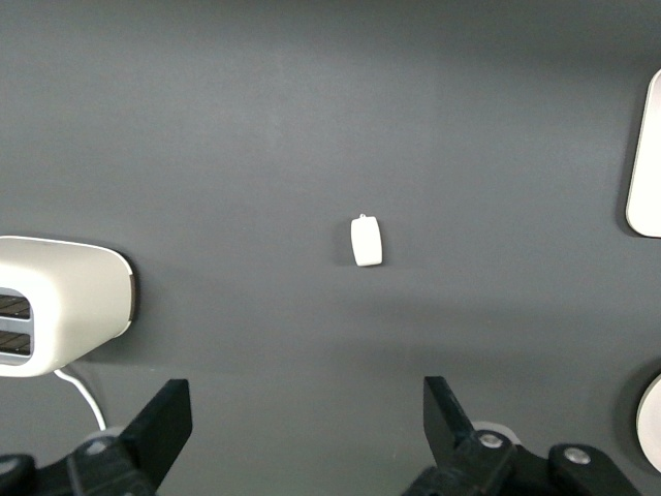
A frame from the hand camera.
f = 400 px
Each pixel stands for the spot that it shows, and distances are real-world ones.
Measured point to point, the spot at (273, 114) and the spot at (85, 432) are 57.2 cm apart.
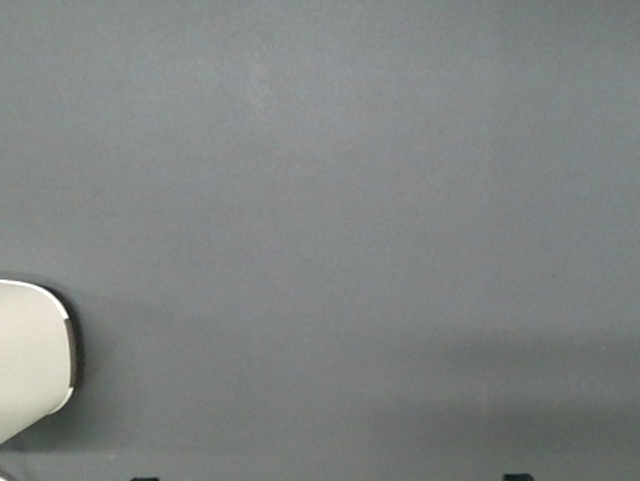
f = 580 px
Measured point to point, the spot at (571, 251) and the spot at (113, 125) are 44.0 cm apart.
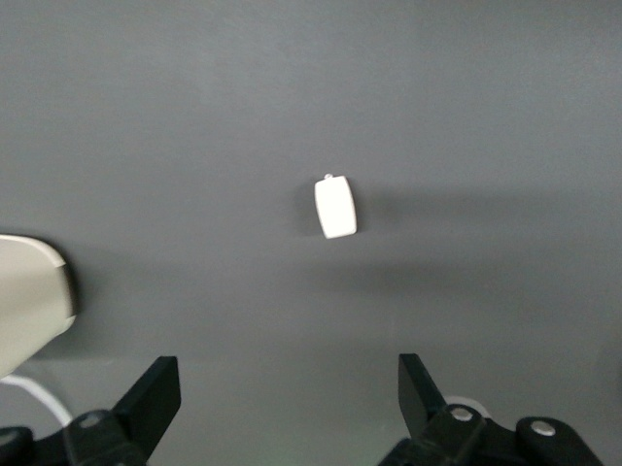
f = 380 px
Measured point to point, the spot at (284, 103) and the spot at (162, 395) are 33.2 cm apart.
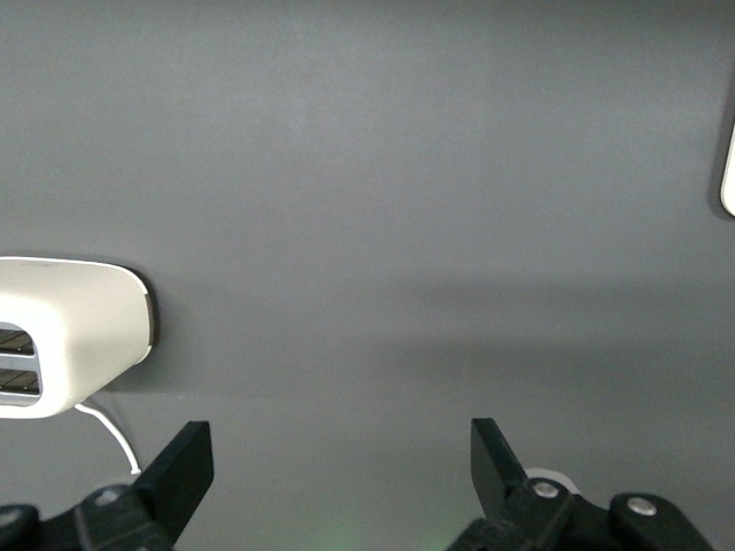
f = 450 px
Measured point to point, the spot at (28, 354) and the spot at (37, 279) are 8.9 cm apart.
